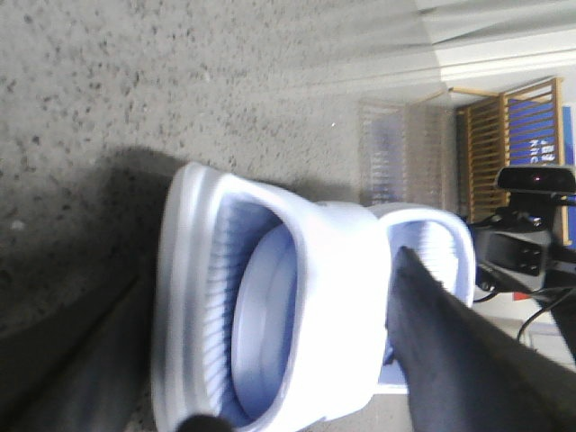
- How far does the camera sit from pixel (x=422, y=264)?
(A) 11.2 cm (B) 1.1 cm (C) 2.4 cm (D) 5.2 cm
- A
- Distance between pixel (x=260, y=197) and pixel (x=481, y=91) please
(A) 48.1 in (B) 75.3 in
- A
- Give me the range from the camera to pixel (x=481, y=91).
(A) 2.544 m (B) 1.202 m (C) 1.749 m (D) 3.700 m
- B
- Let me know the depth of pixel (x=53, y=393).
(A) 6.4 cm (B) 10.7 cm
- A
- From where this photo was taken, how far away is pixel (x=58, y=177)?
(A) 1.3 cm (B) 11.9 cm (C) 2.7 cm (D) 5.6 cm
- B
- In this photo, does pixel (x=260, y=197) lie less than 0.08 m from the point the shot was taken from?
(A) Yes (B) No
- B
